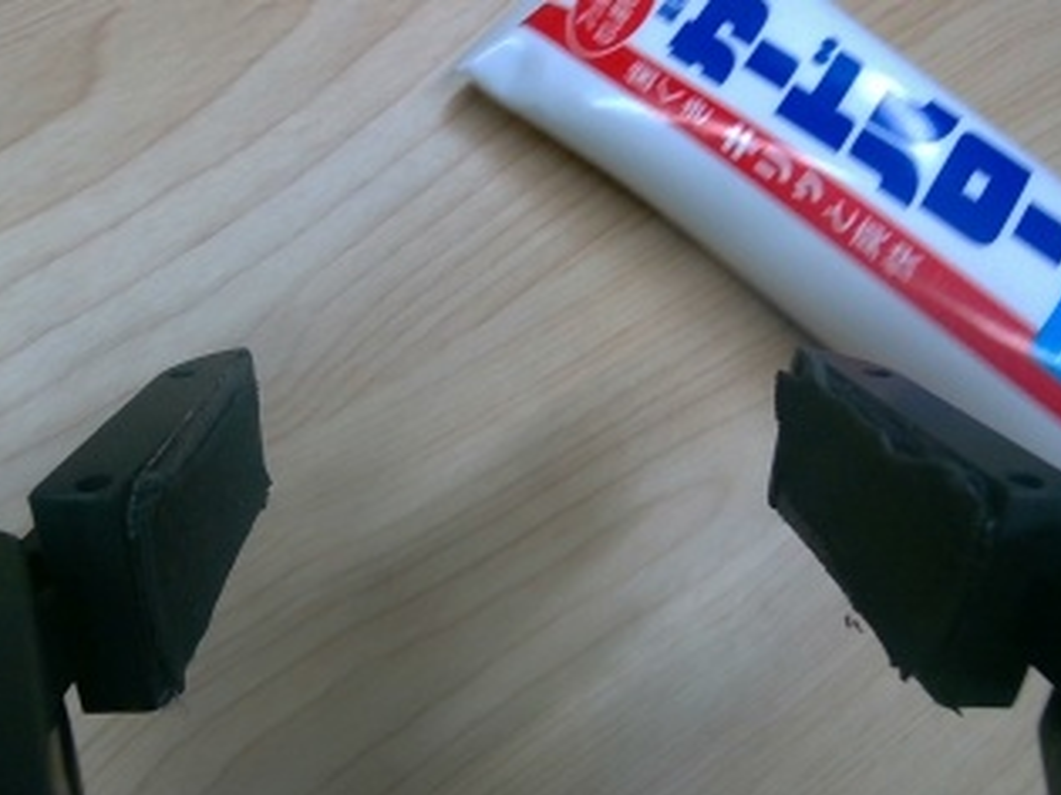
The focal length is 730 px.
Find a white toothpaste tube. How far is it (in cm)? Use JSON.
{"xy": [958, 271], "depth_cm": 11.1}
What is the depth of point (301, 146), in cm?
13.3
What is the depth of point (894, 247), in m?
0.113
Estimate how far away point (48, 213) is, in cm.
12.5
